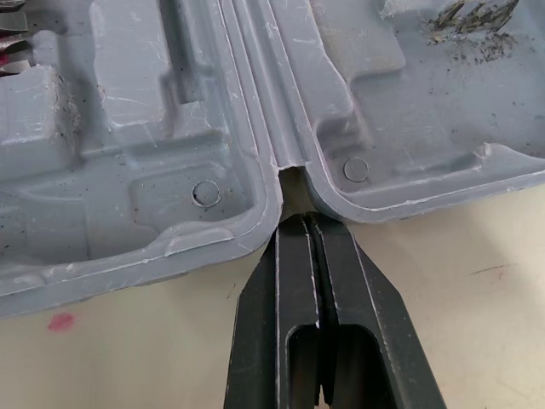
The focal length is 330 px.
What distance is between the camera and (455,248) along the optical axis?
11.0cm

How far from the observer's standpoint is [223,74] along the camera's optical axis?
89 millimetres

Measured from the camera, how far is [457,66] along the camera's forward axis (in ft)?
0.40

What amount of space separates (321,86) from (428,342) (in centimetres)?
8.3

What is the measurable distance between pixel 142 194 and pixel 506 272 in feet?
0.40

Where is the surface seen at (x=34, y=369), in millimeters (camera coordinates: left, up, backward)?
(63, -43, -85)

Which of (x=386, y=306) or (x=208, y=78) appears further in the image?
(x=208, y=78)

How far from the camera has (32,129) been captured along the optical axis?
8.6cm

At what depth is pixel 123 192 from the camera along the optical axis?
9.7 centimetres

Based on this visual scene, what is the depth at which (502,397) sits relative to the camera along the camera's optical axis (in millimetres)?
97

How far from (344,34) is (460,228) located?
0.08 meters

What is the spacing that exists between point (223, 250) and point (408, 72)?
0.09 meters

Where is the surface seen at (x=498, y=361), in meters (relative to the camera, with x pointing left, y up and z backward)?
(-0.069, -0.048, -0.100)

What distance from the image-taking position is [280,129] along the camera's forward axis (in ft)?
0.28

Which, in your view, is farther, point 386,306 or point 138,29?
point 138,29

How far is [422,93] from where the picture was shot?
116mm

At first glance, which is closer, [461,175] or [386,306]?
[386,306]

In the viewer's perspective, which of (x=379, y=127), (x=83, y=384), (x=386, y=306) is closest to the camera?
(x=386, y=306)

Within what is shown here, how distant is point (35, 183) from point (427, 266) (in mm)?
123

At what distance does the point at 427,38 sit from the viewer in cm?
12.3

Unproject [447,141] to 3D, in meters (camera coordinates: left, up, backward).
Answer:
(-0.059, 0.022, -0.112)

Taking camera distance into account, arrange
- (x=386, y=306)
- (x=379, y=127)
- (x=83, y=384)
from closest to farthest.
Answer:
(x=386, y=306), (x=83, y=384), (x=379, y=127)

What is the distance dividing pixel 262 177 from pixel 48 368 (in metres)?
0.08
